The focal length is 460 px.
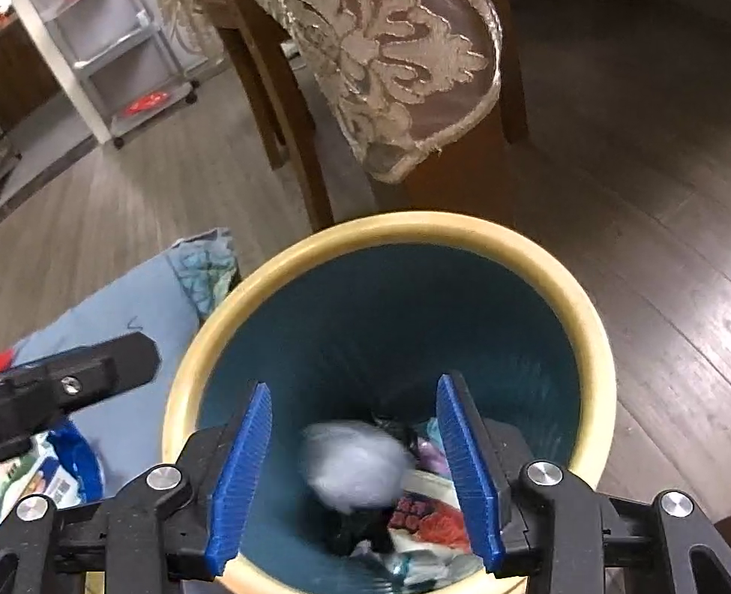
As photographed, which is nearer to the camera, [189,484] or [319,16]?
[189,484]

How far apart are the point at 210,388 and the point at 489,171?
0.265 m

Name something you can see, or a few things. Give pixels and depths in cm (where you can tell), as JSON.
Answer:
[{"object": "white wad", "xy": [357, 472]}, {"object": "trash bin", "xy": [582, 305], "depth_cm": 22.8}]

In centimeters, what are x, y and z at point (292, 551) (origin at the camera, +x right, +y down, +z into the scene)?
(-4.9, 17.6, 28.1)

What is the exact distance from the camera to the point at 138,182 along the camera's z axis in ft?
3.740

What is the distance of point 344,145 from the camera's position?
0.906 meters

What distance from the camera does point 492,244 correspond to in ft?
0.917

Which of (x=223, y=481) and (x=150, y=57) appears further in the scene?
(x=150, y=57)

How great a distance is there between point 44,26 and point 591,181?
1714 mm

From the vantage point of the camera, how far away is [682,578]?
0.050m

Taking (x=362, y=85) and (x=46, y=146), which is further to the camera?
(x=46, y=146)

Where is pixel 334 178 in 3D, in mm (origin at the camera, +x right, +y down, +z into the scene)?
(-57, -223, 846)

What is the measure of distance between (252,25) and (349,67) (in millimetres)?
287

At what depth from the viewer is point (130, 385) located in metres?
0.141

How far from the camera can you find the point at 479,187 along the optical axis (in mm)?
354

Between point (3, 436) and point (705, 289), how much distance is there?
65.6 centimetres

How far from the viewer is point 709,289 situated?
1.548 feet

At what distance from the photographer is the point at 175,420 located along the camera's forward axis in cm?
26.4
